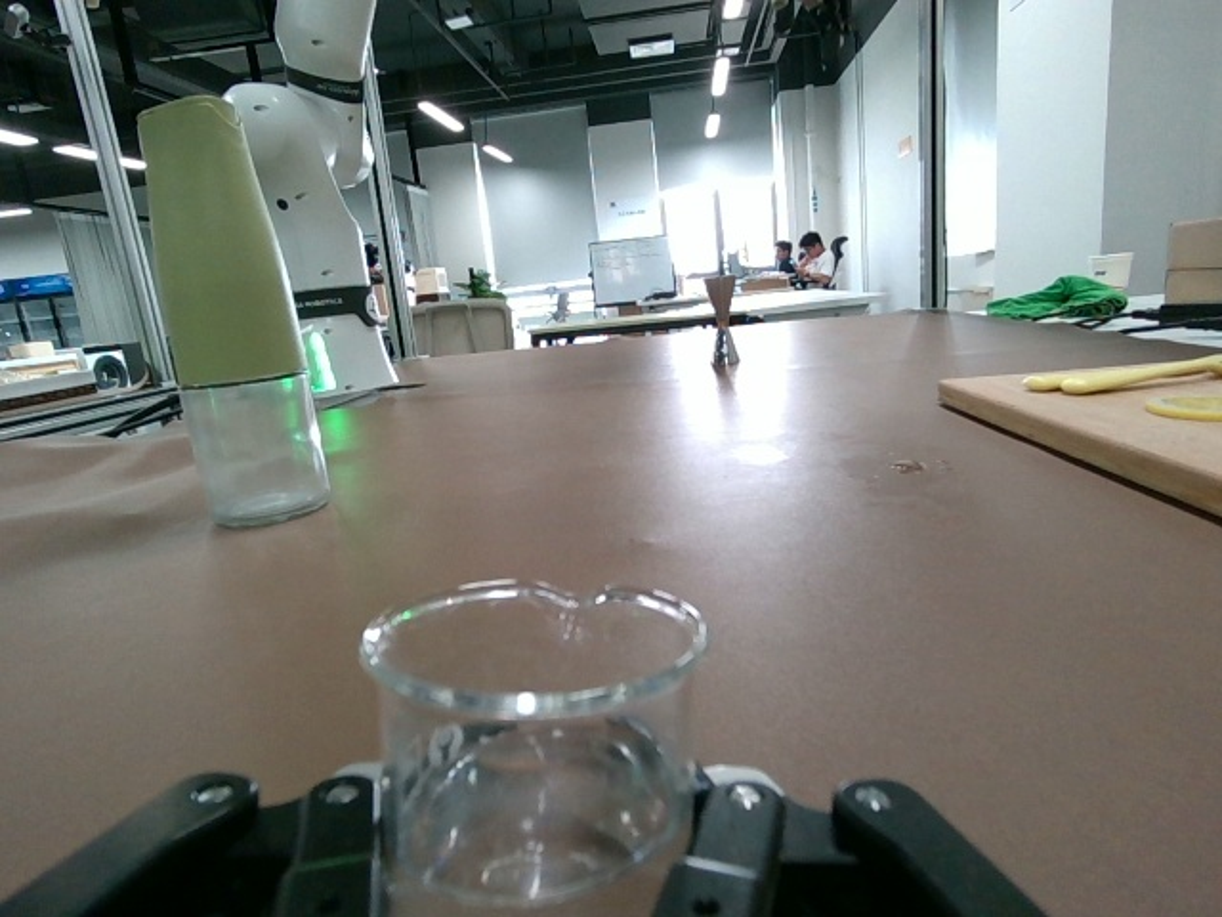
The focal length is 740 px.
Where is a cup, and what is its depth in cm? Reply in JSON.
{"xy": [541, 768], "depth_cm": 13.5}
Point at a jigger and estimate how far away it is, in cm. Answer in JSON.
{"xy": [718, 287], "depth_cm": 81.6}
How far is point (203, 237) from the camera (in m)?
0.397
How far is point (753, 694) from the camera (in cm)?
20.5
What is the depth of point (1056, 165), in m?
2.848
